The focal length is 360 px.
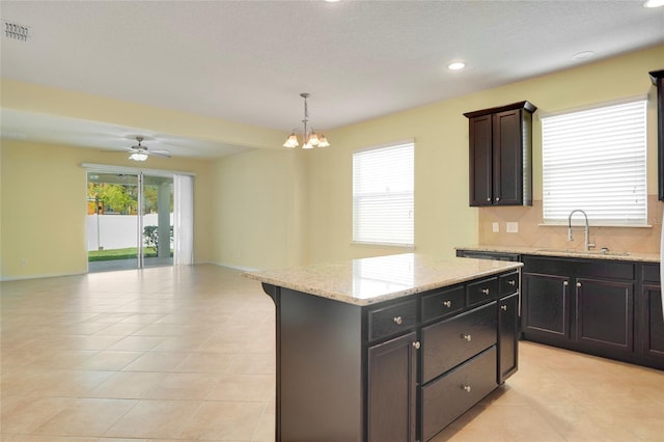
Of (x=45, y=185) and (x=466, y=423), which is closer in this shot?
(x=466, y=423)

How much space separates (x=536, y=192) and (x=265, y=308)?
359 centimetres

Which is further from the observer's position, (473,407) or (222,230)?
(222,230)

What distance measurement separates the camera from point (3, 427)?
6.92 feet

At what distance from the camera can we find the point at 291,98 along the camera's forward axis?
459cm

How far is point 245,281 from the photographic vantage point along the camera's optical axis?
22.2 ft

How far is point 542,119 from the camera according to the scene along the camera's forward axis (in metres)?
3.89

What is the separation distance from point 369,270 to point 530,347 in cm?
227

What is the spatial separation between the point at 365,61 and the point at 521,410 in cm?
318

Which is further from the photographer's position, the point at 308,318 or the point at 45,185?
the point at 45,185

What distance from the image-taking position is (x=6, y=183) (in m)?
6.84

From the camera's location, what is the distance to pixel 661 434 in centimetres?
205

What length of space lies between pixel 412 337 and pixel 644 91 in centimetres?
340

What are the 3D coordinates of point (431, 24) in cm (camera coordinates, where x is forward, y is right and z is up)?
(286, 79, 157)

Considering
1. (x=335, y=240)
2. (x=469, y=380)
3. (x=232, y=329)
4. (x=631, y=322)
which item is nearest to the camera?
(x=469, y=380)

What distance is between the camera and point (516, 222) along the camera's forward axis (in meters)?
4.10

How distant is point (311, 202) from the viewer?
267 inches

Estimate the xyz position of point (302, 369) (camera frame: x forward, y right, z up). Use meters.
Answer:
(1.79, -0.15, -0.74)

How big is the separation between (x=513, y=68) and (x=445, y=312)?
2.99 meters

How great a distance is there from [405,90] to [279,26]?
1.97 meters

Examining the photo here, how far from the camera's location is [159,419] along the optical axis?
7.28ft

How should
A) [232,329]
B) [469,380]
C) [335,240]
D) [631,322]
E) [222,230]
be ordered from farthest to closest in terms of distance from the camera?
1. [222,230]
2. [335,240]
3. [232,329]
4. [631,322]
5. [469,380]

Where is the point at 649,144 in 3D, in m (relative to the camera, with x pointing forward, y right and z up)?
(3.26, 2.90, 0.69)
